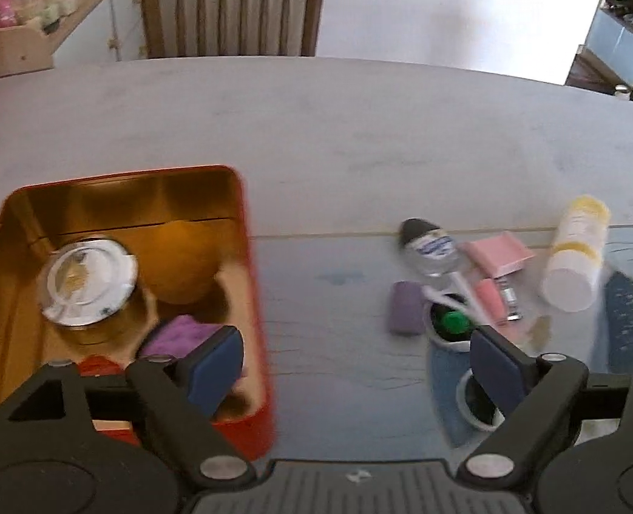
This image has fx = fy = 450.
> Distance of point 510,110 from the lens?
Around 50.1 cm.
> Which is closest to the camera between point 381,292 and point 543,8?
Point 381,292 is closest.
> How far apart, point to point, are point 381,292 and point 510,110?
33.2 cm or so.
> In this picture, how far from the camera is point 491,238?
About 36.2 cm from the camera.
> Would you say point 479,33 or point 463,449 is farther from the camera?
Point 479,33 is the farther one.
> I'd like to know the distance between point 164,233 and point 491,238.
Best guess: 25.8 cm.
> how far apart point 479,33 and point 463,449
My estimate is 123.2 cm.
